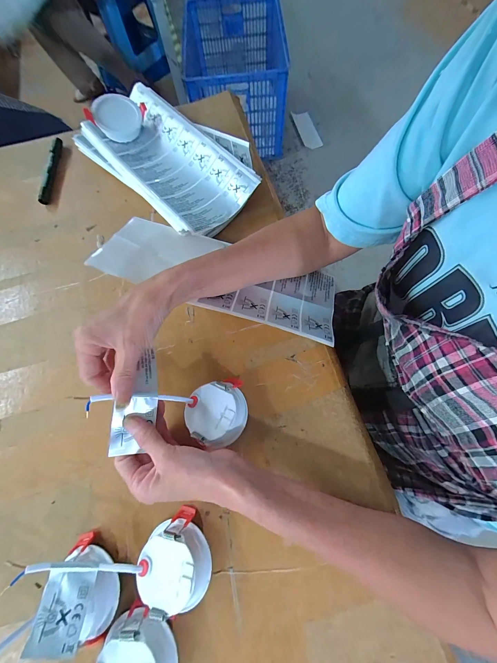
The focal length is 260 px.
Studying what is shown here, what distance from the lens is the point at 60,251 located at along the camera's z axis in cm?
40.0

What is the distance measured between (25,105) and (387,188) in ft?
4.721

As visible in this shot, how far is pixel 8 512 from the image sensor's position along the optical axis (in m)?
0.288

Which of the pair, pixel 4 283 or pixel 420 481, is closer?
pixel 420 481

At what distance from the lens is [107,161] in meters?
0.425

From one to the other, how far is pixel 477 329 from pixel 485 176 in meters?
0.105

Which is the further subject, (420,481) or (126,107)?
(126,107)

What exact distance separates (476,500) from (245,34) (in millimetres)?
2319

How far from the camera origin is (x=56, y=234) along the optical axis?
0.414 metres

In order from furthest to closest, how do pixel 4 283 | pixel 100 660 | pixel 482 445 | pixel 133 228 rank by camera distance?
pixel 4 283
pixel 133 228
pixel 100 660
pixel 482 445

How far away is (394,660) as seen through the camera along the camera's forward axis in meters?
0.234

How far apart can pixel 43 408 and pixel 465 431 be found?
1.443 feet

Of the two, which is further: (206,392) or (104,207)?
(104,207)

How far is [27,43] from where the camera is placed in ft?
5.425

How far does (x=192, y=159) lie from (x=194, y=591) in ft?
1.744

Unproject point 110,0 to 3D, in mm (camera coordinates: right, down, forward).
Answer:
(-702, -1682, 1336)

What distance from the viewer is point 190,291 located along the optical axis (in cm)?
27.5

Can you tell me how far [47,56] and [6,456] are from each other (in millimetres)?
2588

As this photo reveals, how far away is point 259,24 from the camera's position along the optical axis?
146.7 centimetres

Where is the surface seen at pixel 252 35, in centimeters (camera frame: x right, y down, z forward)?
(2.5, -169.6, 150.6)

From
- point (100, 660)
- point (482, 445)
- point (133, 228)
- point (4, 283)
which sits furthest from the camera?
point (4, 283)

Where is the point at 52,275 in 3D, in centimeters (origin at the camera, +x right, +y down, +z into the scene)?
(-29.0, -8.2, 38.8)

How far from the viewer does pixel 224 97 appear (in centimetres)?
49.9
